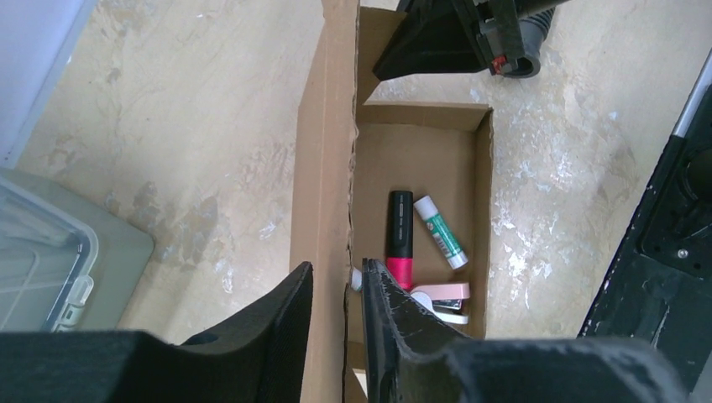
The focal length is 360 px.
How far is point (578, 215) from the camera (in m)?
0.39
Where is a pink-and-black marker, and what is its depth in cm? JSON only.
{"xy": [399, 232], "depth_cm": 39.3}
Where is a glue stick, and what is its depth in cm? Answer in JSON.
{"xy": [426, 209], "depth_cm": 39.0}
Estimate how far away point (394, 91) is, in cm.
42.0
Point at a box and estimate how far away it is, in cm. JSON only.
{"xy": [349, 168], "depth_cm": 14.3}
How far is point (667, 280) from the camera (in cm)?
37.1
